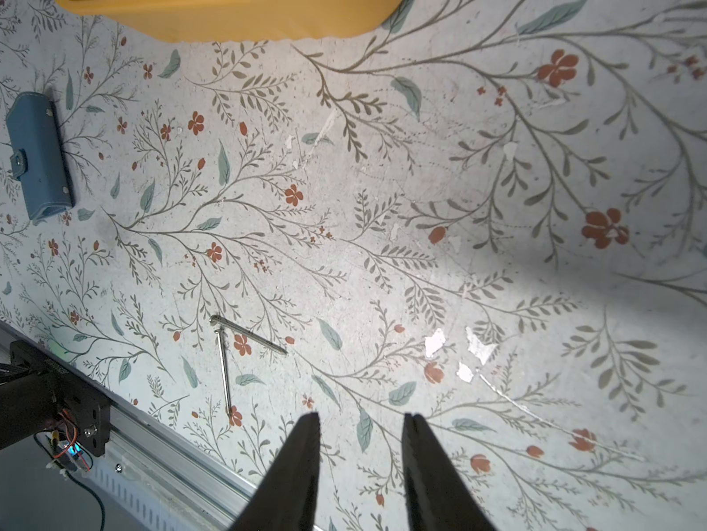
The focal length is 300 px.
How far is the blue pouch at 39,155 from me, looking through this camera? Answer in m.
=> 0.304 m
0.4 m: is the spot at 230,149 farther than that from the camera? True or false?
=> false
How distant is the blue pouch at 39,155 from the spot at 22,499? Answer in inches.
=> 19.6 in
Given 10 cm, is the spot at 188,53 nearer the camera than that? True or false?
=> false
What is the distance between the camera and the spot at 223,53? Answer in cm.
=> 22.0 cm
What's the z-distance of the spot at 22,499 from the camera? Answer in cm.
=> 47.2 cm
